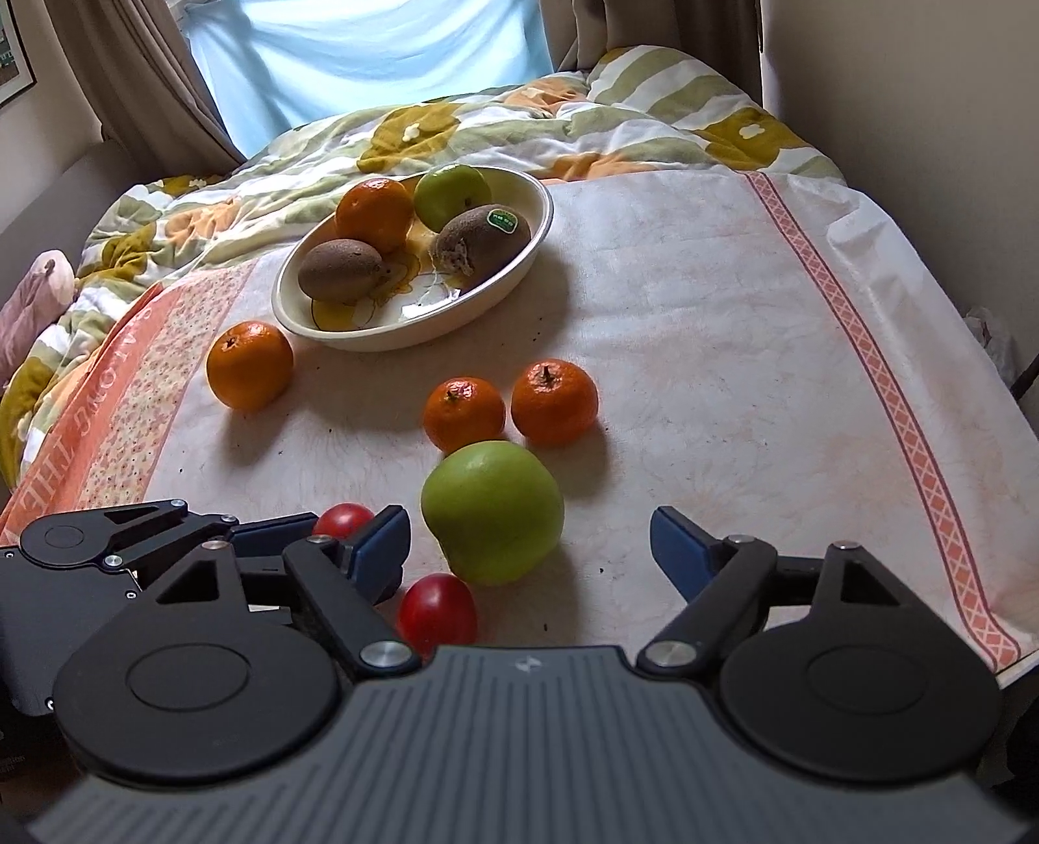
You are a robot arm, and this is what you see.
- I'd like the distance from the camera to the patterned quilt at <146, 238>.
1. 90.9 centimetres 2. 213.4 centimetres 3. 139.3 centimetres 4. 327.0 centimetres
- 1
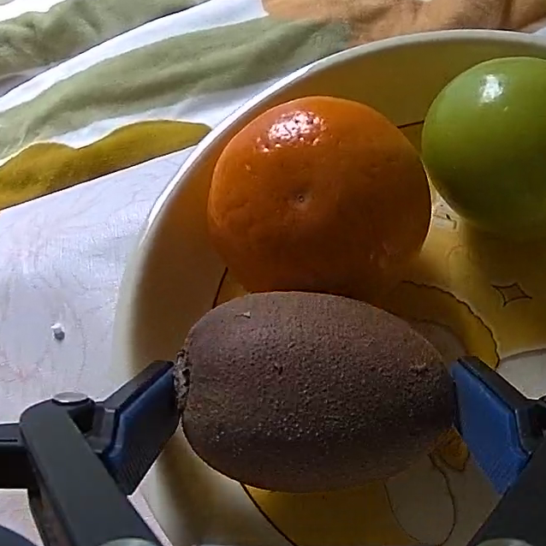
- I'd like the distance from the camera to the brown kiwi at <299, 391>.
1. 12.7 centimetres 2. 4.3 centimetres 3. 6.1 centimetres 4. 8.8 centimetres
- 1
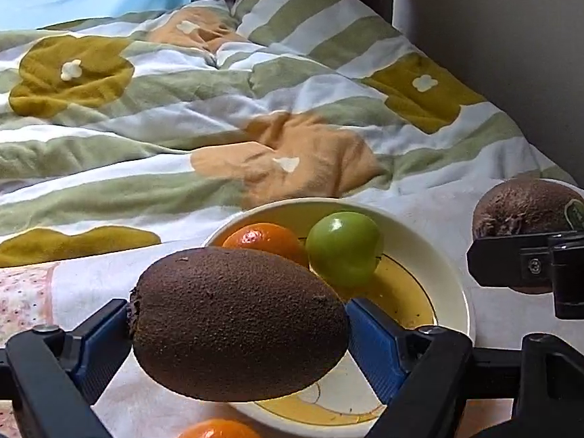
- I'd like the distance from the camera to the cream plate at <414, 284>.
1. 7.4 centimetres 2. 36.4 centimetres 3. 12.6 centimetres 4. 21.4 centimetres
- 2
